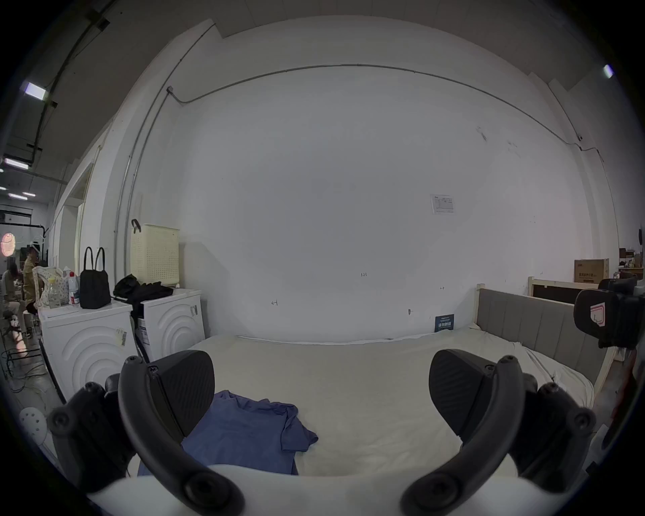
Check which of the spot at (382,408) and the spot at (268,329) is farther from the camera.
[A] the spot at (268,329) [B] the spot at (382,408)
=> A
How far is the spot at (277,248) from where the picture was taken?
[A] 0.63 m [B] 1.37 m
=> B
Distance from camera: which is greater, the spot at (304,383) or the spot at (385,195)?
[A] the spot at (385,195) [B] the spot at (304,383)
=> A
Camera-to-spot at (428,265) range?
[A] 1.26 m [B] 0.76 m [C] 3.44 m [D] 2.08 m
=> A
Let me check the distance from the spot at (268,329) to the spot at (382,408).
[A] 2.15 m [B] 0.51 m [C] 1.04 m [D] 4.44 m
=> C
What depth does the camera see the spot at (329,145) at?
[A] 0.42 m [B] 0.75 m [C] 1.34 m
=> C
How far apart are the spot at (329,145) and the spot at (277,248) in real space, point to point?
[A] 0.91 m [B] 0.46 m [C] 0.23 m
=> A
